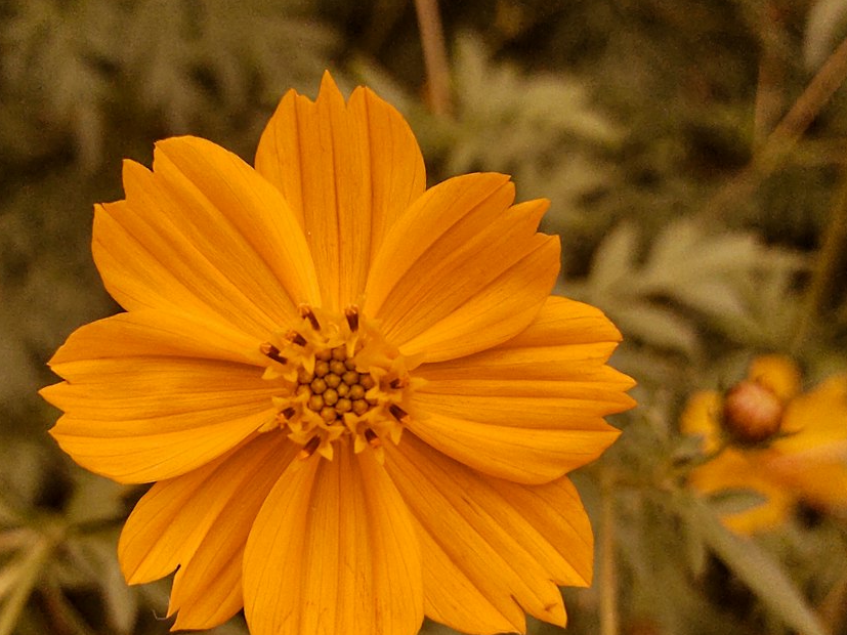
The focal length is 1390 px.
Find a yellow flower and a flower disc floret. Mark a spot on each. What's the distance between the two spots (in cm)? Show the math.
Yellow flower: pixel (339, 392), depth ≈ 12.8 cm
Flower disc floret: pixel (335, 382), depth ≈ 12.8 cm
Offset in the image plane ≈ 0.1 cm
Depth offset = 12.8 - 12.8 = 0.0 cm
Total distance = sqrt(offset in the image plane^2 + depth offset^2) = sqrt(0.1^2 + 0.0^2) = 0.1 cm
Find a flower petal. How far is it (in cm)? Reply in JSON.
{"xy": [332, 569], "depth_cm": 12.3}
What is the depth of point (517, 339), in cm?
12.1
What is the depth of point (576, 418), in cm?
11.8
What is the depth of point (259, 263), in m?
0.125
